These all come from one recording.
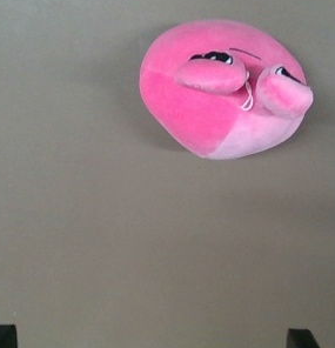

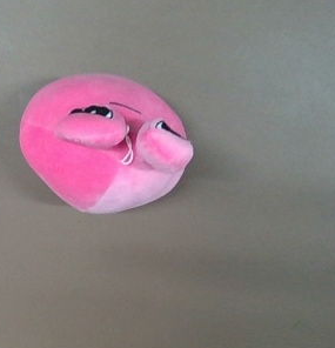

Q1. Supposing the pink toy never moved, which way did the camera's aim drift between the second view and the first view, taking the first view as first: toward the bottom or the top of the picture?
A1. The top.

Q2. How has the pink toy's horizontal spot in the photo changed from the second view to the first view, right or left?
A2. Right.

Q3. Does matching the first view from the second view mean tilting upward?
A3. No.

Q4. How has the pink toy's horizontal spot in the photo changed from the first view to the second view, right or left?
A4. Left.

